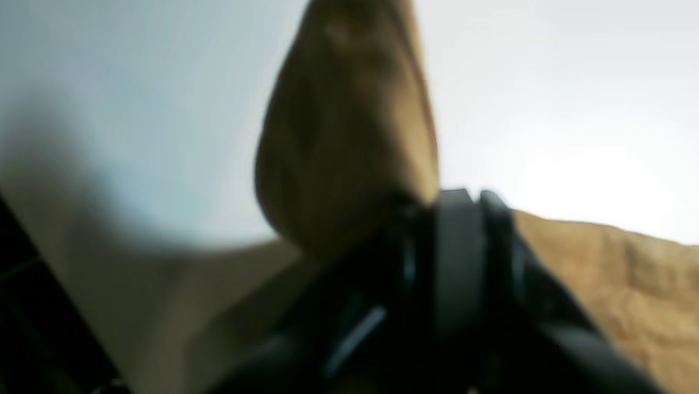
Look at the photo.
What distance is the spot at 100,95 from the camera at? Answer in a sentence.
Measured from the camera, the spot at 100,95 is 0.20 m away.
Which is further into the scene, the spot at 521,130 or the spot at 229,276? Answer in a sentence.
Between the spot at 229,276 and the spot at 521,130, the one that lies farther from the camera is the spot at 521,130.
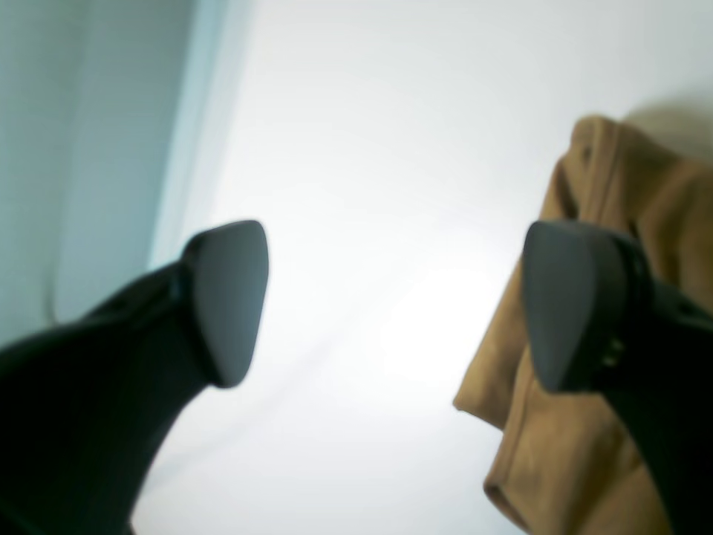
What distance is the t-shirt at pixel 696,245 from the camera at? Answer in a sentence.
Measured from the camera, the t-shirt at pixel 696,245 is 0.15 m away.
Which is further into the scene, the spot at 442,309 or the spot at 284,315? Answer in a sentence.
Between the spot at 284,315 and the spot at 442,309, the one that lies farther from the camera is the spot at 284,315.
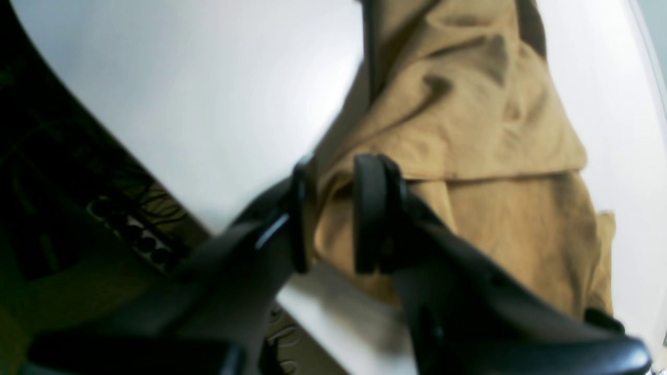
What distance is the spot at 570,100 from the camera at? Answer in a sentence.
Measured from the camera, the spot at 570,100 is 0.30 m away.
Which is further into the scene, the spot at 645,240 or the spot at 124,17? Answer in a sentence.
Between the spot at 124,17 and the spot at 645,240, the one that lies farther from the camera is the spot at 645,240.
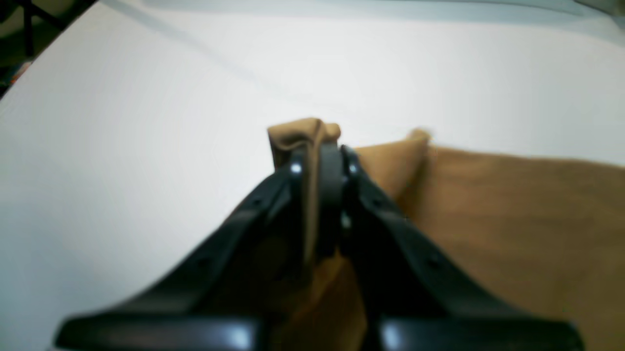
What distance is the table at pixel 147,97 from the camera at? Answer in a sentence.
Measured from the camera, the table at pixel 147,97 is 0.28 m away.
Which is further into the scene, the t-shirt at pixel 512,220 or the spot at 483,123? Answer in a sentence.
Between the spot at 483,123 and the t-shirt at pixel 512,220, the one that lies farther from the camera is the spot at 483,123.
